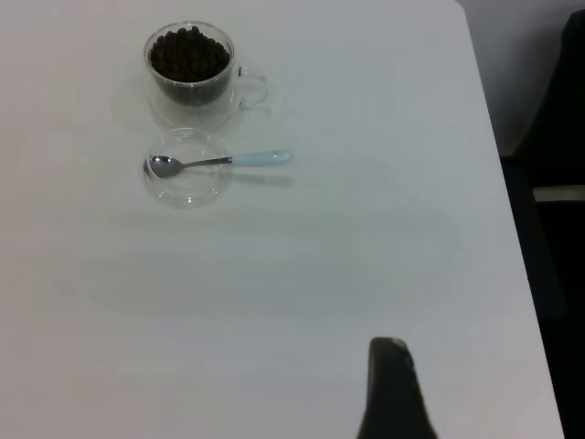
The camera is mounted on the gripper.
Q1. Quick sanity check: the spot at (97, 426) more than 0.6 m out from the camera? Answer yes or no.
A1. no

Q2. What's the distance from my viewpoint to the spot at (263, 339)?
A2. 0.475 m

Q3. Estimate the real-world distance between the spot at (74, 408) and the spot at (97, 426).
A3. 0.024 m

Q4. From the camera's point of view, is the spot at (143, 92) or the spot at (462, 264) farther away?
A4. the spot at (143, 92)

Q5. Q: distance between the spot at (143, 92) and the spot at (263, 339)?
A5. 0.304 m

Q6. From this vantage point, how far off is the spot at (26, 195)?
A6. 0.529 m

Q7. The spot at (462, 264) is how far from the spot at (43, 349)?
A7. 0.374 m

Q8. How far into the scene is the spot at (43, 349), counting from the camera?
A8. 0.458 m

